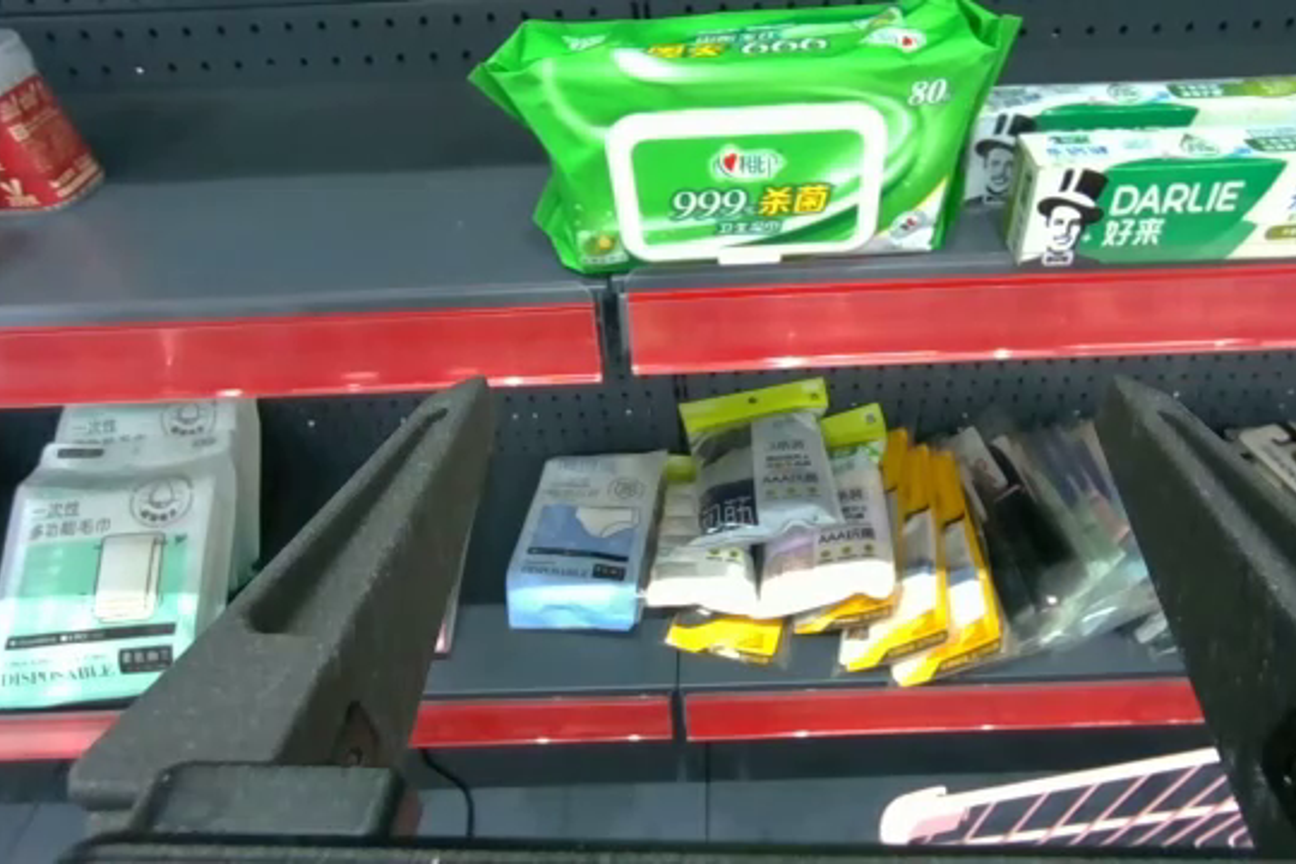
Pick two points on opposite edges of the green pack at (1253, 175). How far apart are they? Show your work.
Actual span: about 6.2 cm
Endpoints: (1252, 129), (1257, 256)
Span in pixels = sqrt((1257 - 1252)^2 + (256 - 129)^2) = 127 px
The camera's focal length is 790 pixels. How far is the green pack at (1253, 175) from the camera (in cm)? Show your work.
Distance = focal length * actual span / span in pixels = 790 * 6.2 / 127 = 38.6 cm
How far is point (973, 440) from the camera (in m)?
0.890
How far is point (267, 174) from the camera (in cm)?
49.3
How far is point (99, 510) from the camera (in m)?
0.717
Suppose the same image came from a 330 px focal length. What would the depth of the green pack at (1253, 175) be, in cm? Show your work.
Distance = focal length * actual span / span in pixels = 330 * 6.2 / 127 = 16.1 cm
